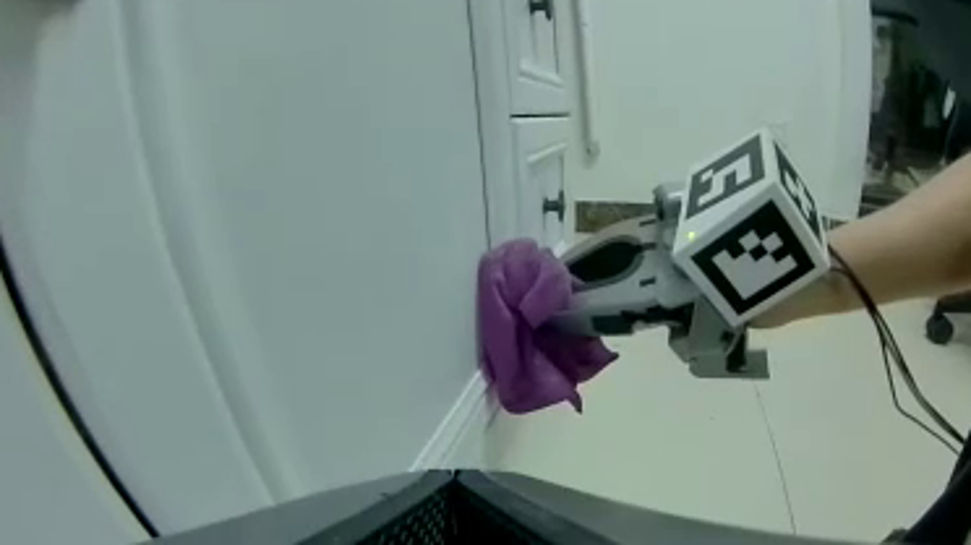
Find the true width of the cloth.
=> 7.4 cm
